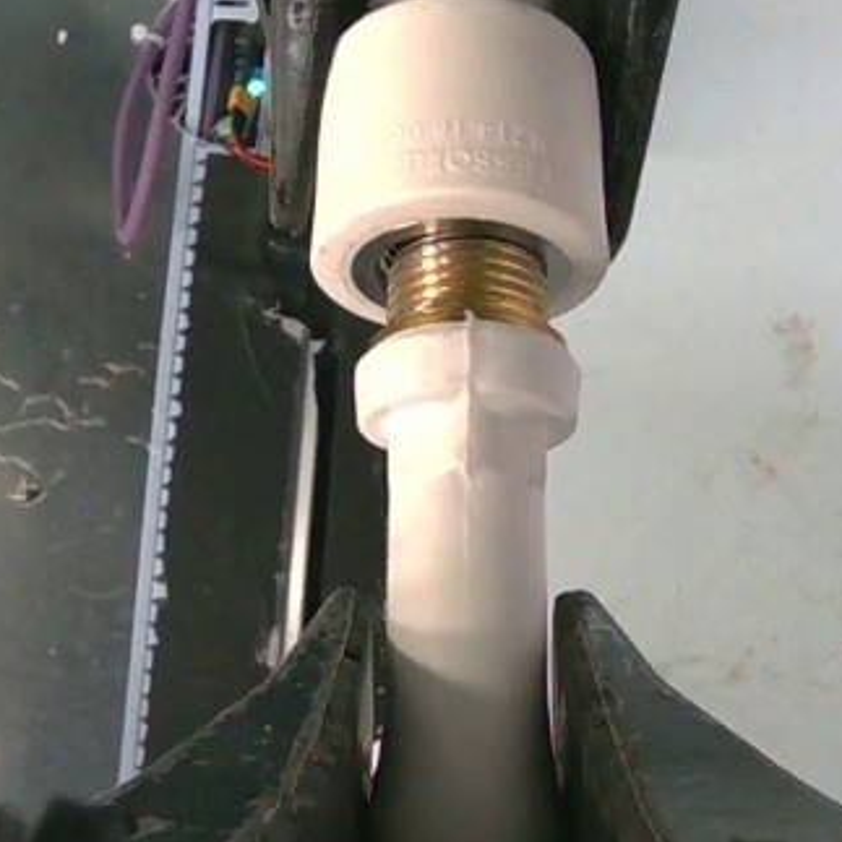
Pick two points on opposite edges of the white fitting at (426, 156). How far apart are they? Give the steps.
True size ≈ 3.5 cm
Edges: (318, 161), (599, 149)
Size in pixels = √((599 - 318)² + (161 - 149)²) = 281 px
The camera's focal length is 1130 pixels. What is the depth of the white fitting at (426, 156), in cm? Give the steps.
Distance from the camera = focal length × true size / size in pixels = 1130 × 3.5 / 281 = 14.1 cm
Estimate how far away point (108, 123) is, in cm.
56.6
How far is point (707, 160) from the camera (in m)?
0.56
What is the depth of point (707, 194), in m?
0.56
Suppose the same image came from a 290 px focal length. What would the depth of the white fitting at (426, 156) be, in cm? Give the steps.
Distance from the camera = focal length × true size / size in pixels = 290 × 3.5 / 281 = 3.6 cm
